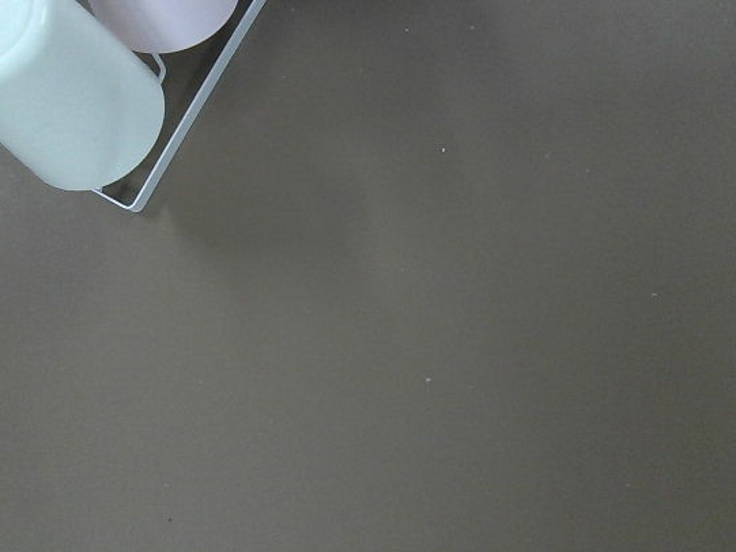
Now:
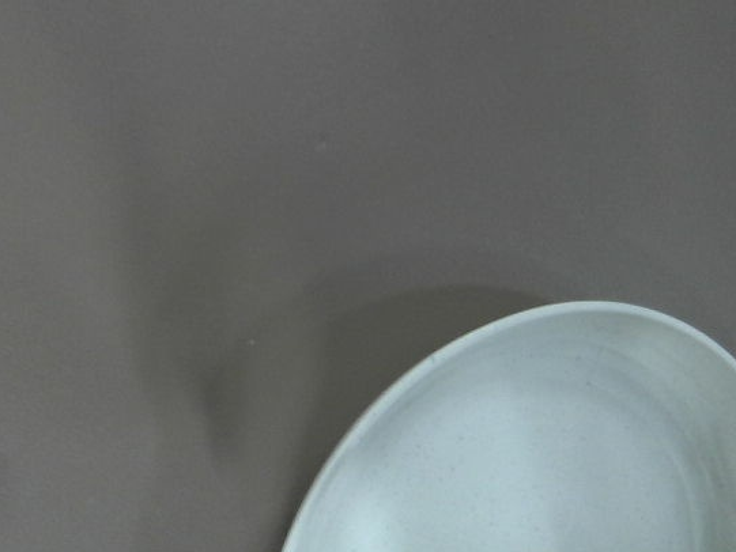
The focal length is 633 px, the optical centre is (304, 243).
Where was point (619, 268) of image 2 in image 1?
out of view
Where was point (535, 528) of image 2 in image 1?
out of view
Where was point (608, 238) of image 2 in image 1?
out of view
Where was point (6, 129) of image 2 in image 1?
[640, 468]
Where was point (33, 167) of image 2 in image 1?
[650, 488]
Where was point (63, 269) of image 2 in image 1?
[660, 542]
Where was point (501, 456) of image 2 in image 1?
out of view
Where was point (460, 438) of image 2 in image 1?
out of view
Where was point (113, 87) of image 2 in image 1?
[693, 451]
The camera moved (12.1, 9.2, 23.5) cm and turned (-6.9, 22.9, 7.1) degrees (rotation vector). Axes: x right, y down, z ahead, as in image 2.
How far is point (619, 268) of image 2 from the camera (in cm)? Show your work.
Same point in image 1: out of view, so can't triangulate
Depth ≈ 22.6 cm
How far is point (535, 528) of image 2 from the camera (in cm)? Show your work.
Same point in image 1: out of view, so can't triangulate
Depth ≈ 20.7 cm
